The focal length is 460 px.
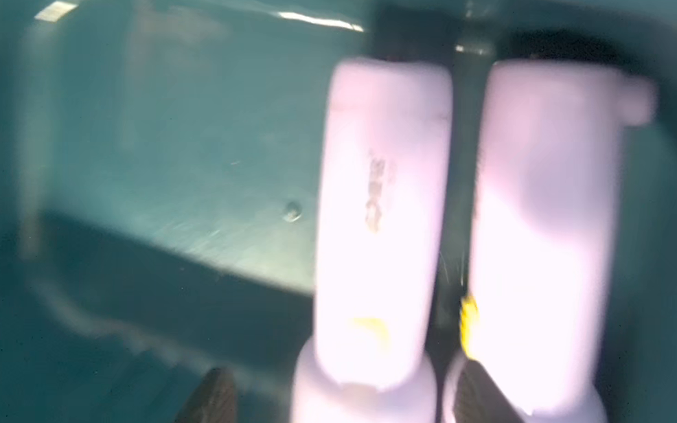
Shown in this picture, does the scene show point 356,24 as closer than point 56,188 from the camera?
Yes

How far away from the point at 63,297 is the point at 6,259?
0.085ft

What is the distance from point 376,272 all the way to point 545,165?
5.0 cm

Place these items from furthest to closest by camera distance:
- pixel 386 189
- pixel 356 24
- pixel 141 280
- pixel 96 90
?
pixel 141 280 > pixel 96 90 > pixel 356 24 > pixel 386 189

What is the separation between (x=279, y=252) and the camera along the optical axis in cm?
17.8

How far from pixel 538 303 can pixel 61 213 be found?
0.184 m

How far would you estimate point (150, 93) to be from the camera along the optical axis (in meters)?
0.169

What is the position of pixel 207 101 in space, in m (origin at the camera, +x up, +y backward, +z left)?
(0.039, -0.165, 0.049)

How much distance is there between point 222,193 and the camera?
175 mm

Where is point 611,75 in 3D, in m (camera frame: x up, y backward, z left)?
(0.031, -0.109, -0.065)

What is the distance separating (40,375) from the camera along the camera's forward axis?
0.579ft

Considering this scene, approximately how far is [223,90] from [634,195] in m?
0.140

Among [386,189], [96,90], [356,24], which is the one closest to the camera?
[386,189]

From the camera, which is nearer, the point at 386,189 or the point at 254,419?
the point at 386,189

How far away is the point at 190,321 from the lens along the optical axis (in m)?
0.196

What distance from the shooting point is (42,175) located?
0.186 meters

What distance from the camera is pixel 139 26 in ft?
0.533

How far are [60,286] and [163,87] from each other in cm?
9.3

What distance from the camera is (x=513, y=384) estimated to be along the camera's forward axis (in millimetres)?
131

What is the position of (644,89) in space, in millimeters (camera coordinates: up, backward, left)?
(28, -112, -75)

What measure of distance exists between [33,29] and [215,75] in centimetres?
7.3

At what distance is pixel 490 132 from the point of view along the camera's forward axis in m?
0.120

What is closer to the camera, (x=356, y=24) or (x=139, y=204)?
(x=356, y=24)
